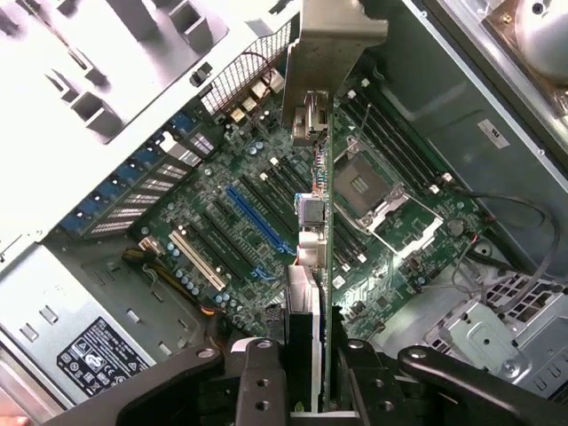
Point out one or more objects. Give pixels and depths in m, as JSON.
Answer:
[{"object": "gpu", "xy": [306, 294], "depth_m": 0.128}]

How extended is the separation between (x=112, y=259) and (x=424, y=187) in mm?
343

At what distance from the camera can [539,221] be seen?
339mm

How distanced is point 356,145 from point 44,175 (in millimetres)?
374

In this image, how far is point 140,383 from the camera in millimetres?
86

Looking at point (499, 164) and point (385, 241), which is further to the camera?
point (385, 241)

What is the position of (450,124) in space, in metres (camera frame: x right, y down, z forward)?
(0.168, -0.093, 0.349)

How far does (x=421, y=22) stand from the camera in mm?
260

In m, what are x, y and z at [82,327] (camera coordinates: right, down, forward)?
(-0.151, 0.083, 0.262)

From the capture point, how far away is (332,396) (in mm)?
115

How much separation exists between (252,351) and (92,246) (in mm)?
269

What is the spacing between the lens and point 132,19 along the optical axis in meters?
0.376

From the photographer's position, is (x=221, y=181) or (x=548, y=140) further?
(x=221, y=181)

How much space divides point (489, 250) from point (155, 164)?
401mm

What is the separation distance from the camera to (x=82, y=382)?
0.862ft

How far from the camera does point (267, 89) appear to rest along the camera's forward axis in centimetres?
35.3

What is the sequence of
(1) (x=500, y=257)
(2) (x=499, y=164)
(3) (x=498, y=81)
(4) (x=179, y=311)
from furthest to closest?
1. (1) (x=500, y=257)
2. (4) (x=179, y=311)
3. (2) (x=499, y=164)
4. (3) (x=498, y=81)

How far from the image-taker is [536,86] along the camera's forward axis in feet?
1.436
